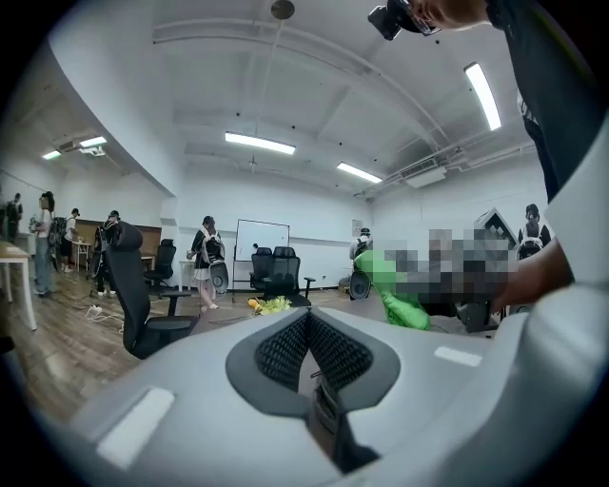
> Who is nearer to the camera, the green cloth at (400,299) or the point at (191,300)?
the green cloth at (400,299)
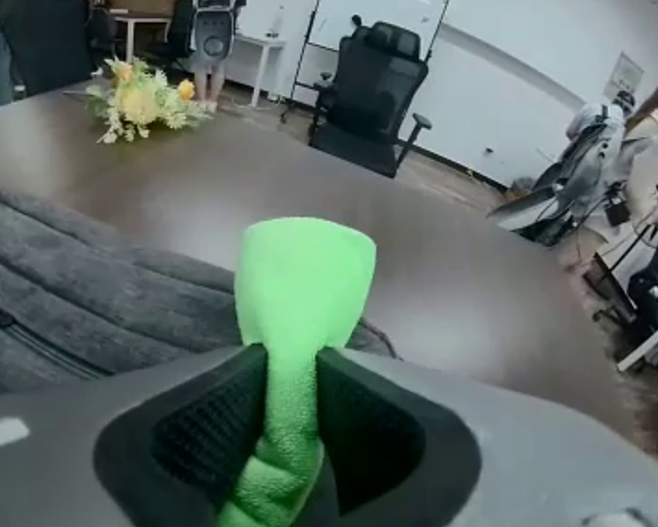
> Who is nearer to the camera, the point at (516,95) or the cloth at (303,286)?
the cloth at (303,286)
